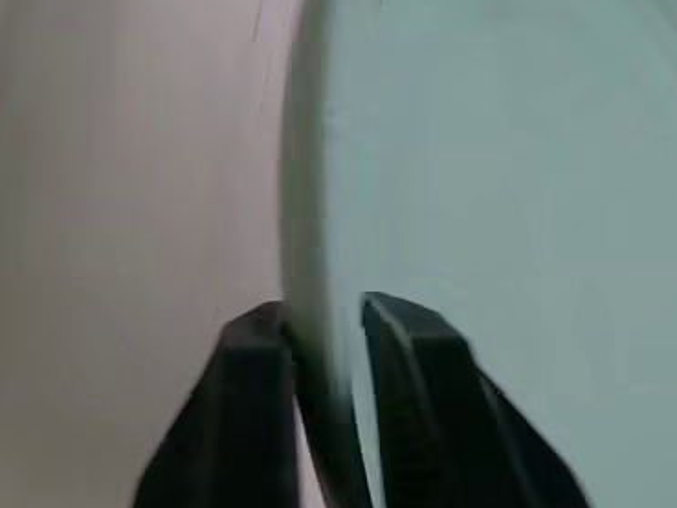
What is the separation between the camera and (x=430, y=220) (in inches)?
4.87

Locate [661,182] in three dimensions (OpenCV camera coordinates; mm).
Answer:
(76, -17, 179)

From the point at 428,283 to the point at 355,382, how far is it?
0.040 meters

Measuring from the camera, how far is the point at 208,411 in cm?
7.1

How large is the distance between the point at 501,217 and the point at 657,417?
0.209 feet

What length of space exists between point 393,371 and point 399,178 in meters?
0.048

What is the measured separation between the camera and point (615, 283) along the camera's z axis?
0.160 m

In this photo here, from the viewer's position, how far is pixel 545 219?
146 mm

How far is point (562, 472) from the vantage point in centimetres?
7.2

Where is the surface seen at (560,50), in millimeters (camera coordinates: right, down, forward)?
(46, -43, 157)

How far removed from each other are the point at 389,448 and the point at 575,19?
119 mm

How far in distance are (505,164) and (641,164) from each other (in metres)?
0.051

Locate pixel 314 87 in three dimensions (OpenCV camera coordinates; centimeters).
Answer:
(-0.3, -2.0, 8.6)

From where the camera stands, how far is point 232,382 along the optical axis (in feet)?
0.239

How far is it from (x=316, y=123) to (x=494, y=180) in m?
0.061

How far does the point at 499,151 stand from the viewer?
0.140 metres

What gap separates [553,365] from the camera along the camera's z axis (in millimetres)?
141

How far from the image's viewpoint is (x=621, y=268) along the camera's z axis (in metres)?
0.162
